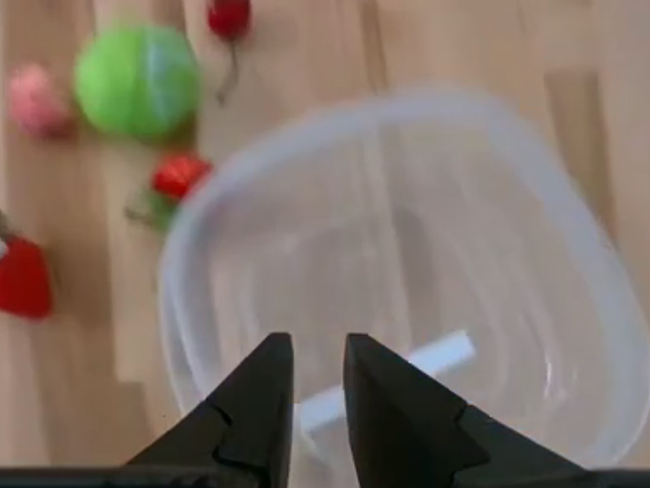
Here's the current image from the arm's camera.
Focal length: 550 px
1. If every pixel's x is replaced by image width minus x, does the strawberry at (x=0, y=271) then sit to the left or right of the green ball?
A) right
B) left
A)
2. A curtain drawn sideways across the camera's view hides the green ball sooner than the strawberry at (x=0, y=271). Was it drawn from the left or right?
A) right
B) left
A)
